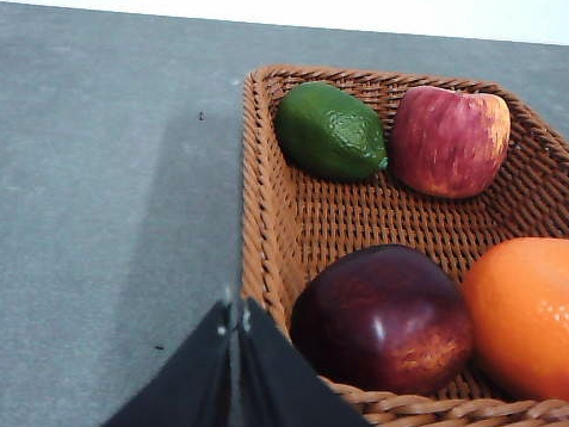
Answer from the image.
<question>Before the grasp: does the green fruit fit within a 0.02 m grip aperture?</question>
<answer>no</answer>
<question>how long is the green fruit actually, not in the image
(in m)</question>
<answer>My estimate is 0.081 m.</answer>
